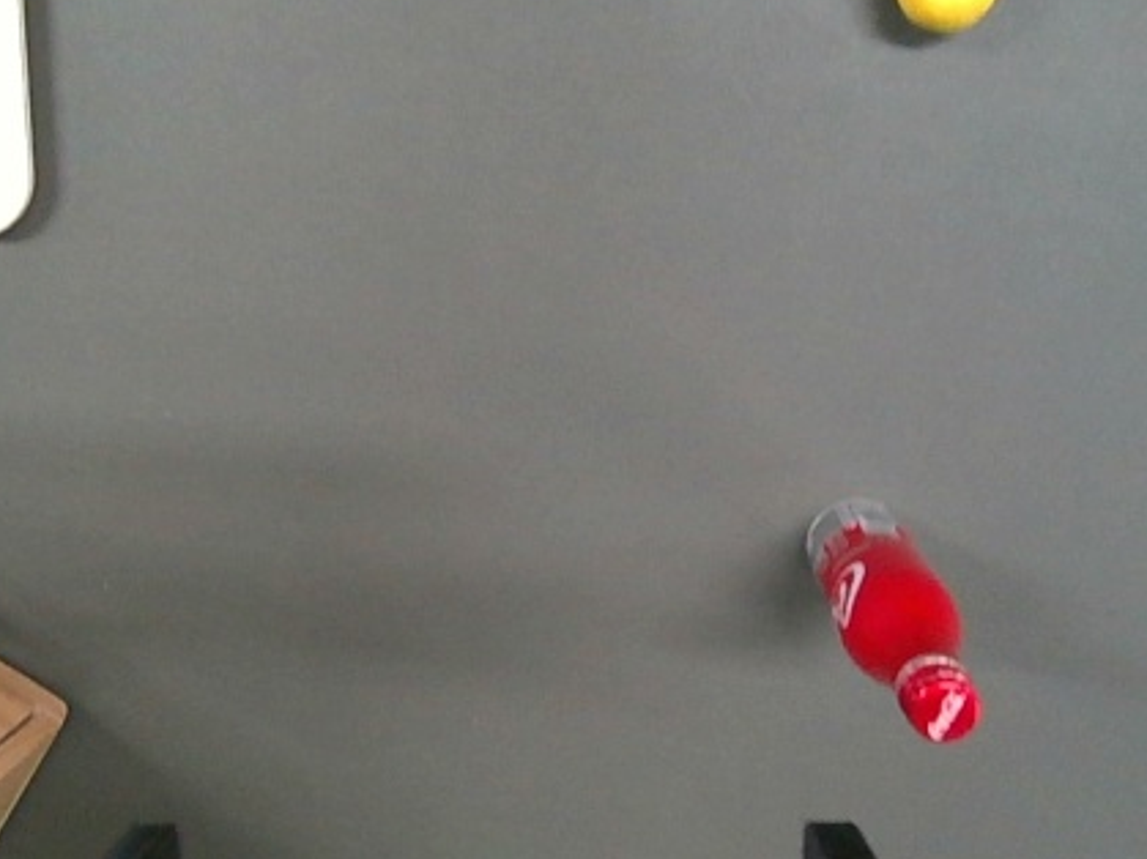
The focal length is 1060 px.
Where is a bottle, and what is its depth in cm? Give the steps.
Position in the image: (896, 616)
Edge pixels: (847, 647), (948, 597)
Span in pixels = sqrt((948 - 847)^2 + (647 - 597)^2) = 113 px
Actual span ≈ 4.7 cm
Depth = focal length * actual span / span in pixels = 1060 * 4.7 / 113 = 44.1 cm
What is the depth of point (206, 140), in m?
0.527
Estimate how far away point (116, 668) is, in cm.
61.5
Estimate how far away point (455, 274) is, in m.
0.538
